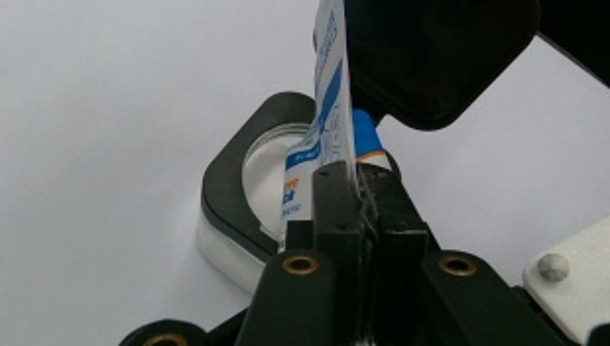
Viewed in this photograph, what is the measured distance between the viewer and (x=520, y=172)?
32.6cm

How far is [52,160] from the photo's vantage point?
0.24 m

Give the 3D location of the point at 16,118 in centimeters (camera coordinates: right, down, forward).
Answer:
(-16.2, -3.0, 24.2)

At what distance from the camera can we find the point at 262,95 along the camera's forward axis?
29.3 centimetres

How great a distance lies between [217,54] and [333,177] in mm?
218

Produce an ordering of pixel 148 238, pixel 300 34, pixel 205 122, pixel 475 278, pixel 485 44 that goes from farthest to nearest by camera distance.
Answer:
pixel 300 34 → pixel 205 122 → pixel 148 238 → pixel 485 44 → pixel 475 278

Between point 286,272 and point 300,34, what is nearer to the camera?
point 286,272

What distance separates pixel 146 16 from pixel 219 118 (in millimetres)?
90

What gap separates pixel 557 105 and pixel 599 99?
5.3 cm

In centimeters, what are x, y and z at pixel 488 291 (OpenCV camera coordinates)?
(2.9, 1.9, 6.6)

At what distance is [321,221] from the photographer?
0.09 meters

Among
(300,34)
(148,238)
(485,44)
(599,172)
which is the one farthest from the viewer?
(599,172)

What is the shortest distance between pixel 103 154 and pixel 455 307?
0.23 meters

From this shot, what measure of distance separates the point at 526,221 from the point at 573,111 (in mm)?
131

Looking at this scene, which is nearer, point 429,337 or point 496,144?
point 429,337

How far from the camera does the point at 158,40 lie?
28.9cm

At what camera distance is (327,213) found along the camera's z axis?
8.8 cm

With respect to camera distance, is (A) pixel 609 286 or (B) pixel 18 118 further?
(B) pixel 18 118

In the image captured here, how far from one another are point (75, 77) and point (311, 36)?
0.16m

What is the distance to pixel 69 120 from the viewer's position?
0.25 meters

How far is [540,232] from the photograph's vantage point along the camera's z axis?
0.31 m

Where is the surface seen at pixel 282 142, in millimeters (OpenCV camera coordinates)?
(-11, -14, 204)

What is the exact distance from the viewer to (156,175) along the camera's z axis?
0.25 meters
